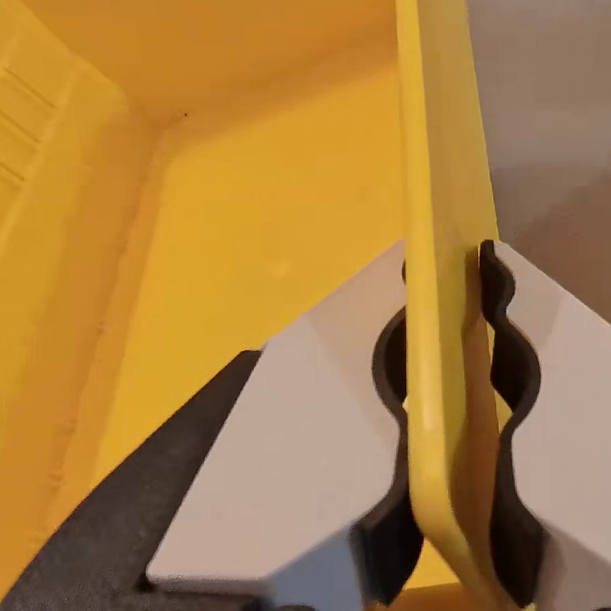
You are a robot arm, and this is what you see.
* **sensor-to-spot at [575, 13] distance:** 0.39 metres
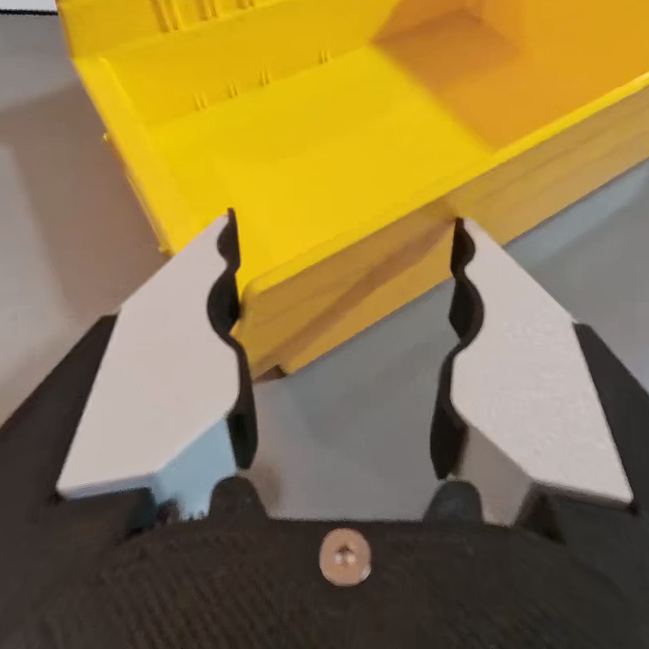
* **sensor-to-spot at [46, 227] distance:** 0.24 metres
